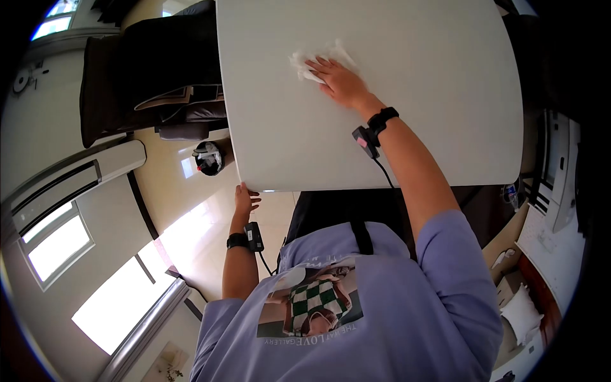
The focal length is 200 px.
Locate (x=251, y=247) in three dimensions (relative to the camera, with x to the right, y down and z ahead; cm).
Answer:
(-9.4, 13.7, 43.1)

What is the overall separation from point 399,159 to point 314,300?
0.246 metres

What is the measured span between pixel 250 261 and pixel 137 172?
2.266m

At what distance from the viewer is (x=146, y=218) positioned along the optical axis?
2026mm

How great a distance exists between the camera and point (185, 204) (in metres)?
2.253

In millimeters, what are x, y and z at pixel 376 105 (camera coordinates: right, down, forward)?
(163, -162, 331)

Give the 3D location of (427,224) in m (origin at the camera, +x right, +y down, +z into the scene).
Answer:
(0.172, 0.045, 0.202)

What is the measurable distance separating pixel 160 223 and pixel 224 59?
7.879ft

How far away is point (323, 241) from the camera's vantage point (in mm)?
405

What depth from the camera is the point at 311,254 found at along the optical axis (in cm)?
38.6

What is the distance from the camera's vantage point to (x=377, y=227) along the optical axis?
39.5 centimetres

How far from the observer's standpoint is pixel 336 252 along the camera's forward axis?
36.0cm

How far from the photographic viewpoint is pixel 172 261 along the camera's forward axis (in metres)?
2.376

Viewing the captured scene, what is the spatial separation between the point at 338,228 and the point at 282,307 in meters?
0.247

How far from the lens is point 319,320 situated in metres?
0.182

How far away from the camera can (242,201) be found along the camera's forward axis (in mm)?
529
